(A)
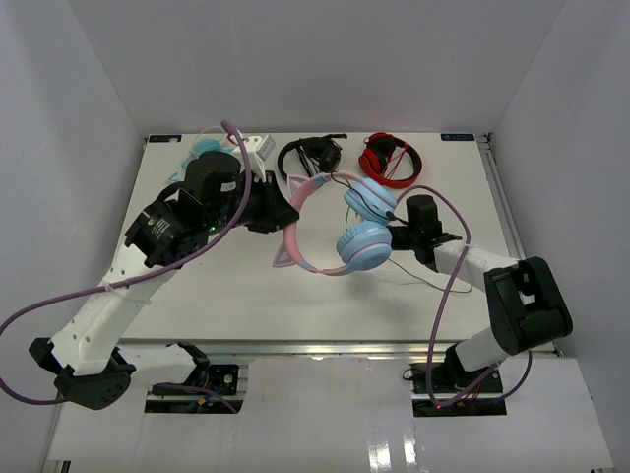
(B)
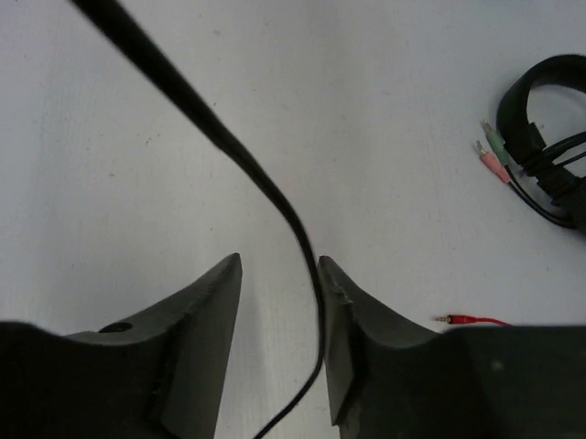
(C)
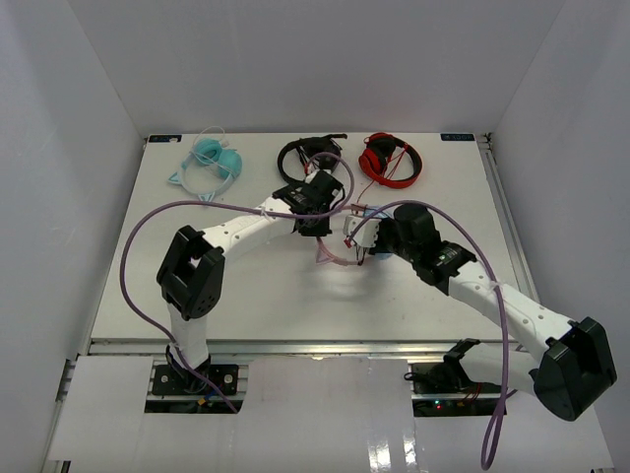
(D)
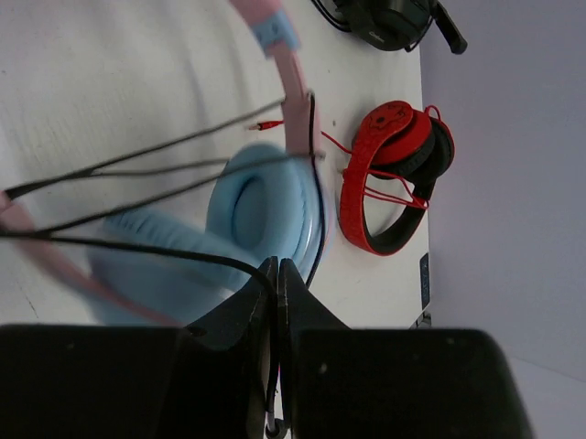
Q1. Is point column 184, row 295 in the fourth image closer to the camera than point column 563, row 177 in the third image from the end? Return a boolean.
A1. True

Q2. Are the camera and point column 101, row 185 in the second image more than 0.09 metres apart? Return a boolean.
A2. True

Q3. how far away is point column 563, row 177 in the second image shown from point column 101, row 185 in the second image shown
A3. About 0.350 metres.

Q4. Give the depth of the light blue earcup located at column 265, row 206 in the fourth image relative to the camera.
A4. About 0.199 metres.

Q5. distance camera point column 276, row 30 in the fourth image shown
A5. About 0.216 metres.

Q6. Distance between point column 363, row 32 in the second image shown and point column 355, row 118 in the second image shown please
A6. About 0.097 metres.

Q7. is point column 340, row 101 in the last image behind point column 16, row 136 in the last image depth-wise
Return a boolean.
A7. True

